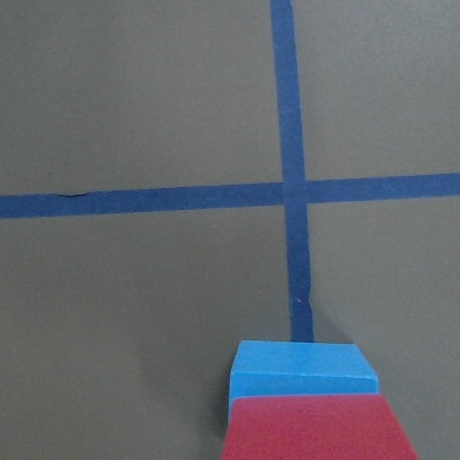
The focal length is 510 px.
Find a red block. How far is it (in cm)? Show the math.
Pixel: (349, 434)
Edge pixels: (227, 434), (405, 434)
Size in the image = 405 − 227 = 178 px
Physical size ≈ 5.1 cm
Distance from the camera = focal length × physical size / size in the image = 510 × 5.1 / 178 = 14.6 cm
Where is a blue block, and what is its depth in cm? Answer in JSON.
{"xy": [313, 359], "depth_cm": 19.4}
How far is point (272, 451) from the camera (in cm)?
13.9
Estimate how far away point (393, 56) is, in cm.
22.8
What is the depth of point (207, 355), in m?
0.223
